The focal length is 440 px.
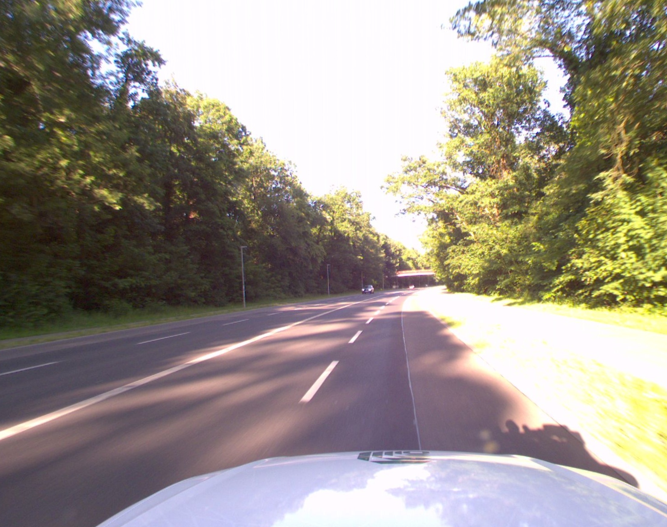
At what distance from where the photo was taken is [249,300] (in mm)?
46730

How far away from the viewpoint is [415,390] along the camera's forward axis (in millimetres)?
6405

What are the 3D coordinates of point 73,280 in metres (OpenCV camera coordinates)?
(-12.86, 0.89, 23.88)

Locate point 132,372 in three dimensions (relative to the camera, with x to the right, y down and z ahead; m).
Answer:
(-3.61, 1.99, 8.47)

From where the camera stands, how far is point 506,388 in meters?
6.25

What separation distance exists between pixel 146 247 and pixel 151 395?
2689 centimetres

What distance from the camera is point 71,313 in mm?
23237

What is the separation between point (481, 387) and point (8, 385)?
7.56 meters

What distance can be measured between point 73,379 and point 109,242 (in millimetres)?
22695

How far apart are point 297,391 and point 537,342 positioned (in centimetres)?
658

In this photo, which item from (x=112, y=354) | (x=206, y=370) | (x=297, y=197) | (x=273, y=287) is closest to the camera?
(x=206, y=370)

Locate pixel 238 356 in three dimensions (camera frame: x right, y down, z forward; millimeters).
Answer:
(-2084, 2079, 10203)

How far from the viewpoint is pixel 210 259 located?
1564 inches

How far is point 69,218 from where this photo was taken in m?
22.4

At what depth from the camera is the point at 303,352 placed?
10.4m

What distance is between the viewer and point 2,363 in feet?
33.1

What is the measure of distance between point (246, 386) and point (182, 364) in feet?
8.84

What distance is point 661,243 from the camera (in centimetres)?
1226

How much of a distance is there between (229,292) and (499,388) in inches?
1514

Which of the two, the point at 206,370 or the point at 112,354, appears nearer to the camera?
the point at 206,370

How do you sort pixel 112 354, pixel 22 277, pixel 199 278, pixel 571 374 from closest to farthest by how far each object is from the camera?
pixel 571 374
pixel 112 354
pixel 22 277
pixel 199 278

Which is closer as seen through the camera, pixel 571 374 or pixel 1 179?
pixel 571 374

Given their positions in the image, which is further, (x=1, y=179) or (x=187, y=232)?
(x=187, y=232)
